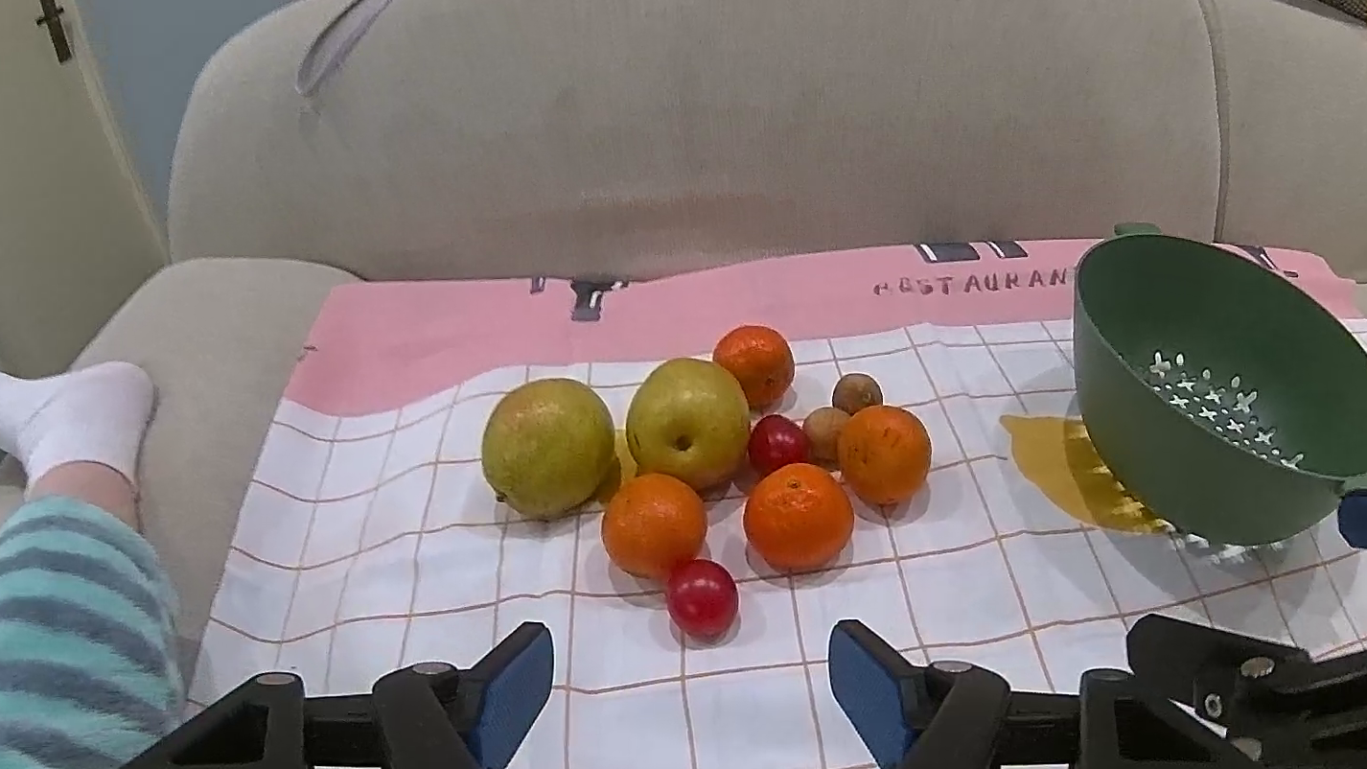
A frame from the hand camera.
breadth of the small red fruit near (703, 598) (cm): 3.0
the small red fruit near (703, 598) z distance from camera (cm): 28.4
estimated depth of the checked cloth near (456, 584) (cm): 32.8
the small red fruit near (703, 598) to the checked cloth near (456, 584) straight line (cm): 12.5
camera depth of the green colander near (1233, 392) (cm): 34.5
